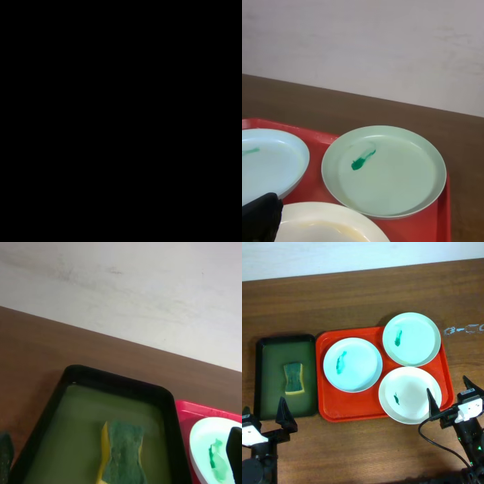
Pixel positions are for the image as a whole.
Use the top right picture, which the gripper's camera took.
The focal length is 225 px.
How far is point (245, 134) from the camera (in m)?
0.389
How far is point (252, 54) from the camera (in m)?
0.675
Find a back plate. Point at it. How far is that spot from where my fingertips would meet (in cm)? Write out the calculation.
Where the fingertips would meet: pixel (385, 205), depth ≈ 9.5 cm
Back plate: pixel (384, 169), depth ≈ 35.7 cm
Forward = object depth - fingertip depth = 35.7 - 9.5 = 26.2 cm
Right of the fingertips ≈ -0.3 cm
Down from the fingertips ≈ 3.9 cm
Total distance = √(forward² + right² + down²) = √(26.2² + (-0.3)² + 3.9²) = 26.5 cm
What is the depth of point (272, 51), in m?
0.656
